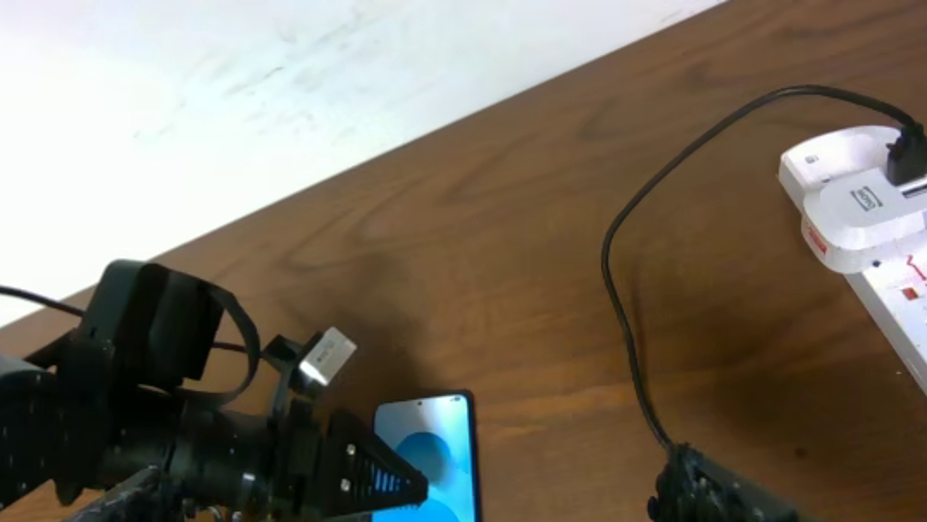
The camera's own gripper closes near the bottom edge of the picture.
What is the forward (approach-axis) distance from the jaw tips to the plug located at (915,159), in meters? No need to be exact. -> Approximately 0.22 meters.
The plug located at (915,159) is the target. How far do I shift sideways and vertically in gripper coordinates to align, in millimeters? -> 262 millimeters right, 22 millimeters up.
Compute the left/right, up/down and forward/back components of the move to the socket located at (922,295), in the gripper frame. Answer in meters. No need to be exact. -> 0.28 meters right, 0.05 meters down, 0.20 meters forward.
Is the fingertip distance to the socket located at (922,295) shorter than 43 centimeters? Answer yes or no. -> Yes.
